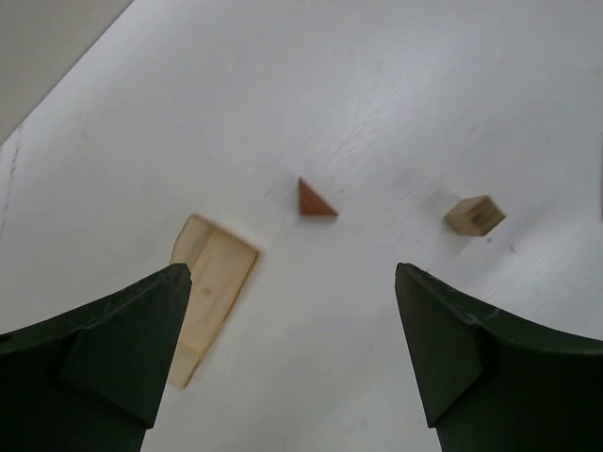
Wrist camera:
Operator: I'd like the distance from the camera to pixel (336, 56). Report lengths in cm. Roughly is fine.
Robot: It's 42 cm away.
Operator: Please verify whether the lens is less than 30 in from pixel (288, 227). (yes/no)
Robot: Yes.
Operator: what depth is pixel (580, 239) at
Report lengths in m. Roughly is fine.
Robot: Its depth is about 0.40 m.
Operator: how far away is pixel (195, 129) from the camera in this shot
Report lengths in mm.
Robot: Around 427 mm.
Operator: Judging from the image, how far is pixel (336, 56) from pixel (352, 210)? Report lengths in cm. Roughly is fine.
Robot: Approximately 18 cm.
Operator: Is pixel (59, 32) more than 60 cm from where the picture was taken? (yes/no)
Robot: No.
